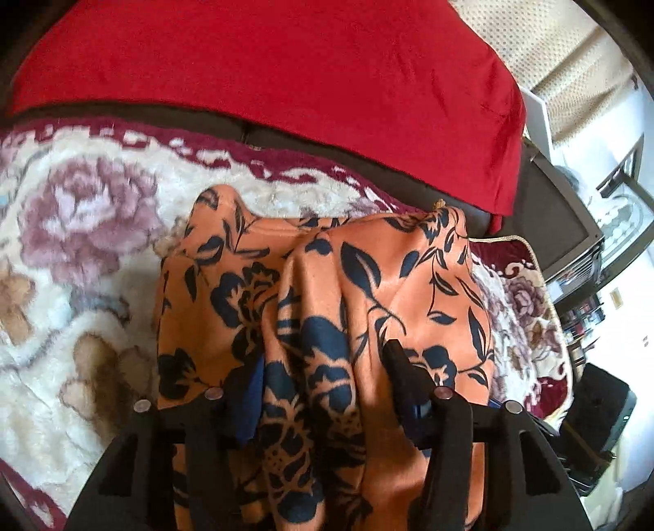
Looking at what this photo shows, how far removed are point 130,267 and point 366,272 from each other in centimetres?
15.3

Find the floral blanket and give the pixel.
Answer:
(82, 245)

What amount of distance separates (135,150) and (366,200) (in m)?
0.27

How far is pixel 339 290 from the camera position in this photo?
102 mm

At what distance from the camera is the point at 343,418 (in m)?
0.09

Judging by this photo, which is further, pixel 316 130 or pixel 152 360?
pixel 316 130

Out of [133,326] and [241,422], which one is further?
[133,326]

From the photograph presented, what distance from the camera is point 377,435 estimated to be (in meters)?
0.08

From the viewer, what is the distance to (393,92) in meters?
0.33

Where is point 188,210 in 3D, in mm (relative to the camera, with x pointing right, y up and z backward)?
(-114, 57, -179)

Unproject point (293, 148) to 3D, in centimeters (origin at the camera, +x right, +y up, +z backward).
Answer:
(-4.8, 19.3, -32.8)

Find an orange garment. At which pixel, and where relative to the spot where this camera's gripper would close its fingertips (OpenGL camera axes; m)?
(327,286), offset (0.001, 0.032, 0.030)

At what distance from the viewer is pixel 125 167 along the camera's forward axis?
15.7 cm

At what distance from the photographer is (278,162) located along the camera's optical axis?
0.28m

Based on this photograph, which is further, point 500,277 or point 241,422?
point 500,277

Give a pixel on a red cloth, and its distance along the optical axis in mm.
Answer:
[266, 74], 251 mm

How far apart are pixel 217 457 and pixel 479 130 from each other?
0.65 meters

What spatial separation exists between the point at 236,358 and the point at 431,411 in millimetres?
89

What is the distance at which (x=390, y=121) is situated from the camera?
35.0 cm

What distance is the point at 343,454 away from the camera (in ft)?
0.27
